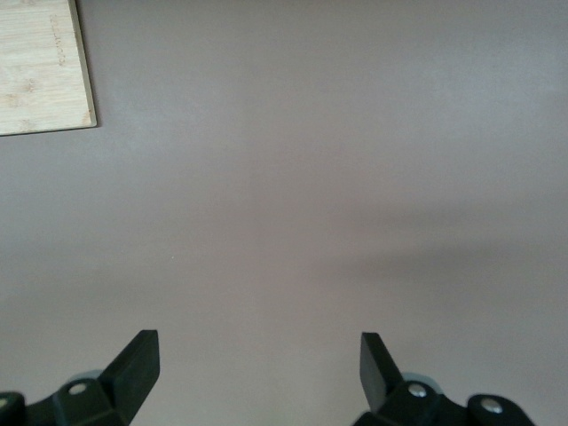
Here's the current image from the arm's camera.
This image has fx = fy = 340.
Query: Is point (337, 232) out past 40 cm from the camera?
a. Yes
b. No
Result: a
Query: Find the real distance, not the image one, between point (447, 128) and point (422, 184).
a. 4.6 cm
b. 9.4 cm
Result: b
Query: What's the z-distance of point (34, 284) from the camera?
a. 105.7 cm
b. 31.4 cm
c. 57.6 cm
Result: c
